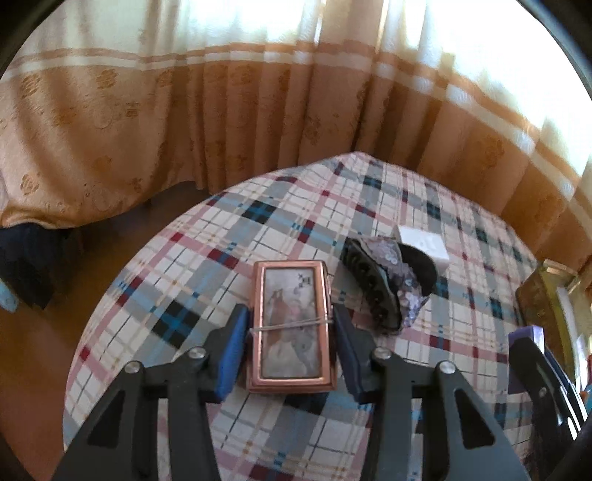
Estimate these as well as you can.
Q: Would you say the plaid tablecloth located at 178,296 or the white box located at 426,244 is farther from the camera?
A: white box
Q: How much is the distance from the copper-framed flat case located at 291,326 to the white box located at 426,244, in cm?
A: 12.9
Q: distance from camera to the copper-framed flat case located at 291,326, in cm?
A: 10.6
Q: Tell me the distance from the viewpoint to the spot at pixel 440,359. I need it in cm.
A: 11.9
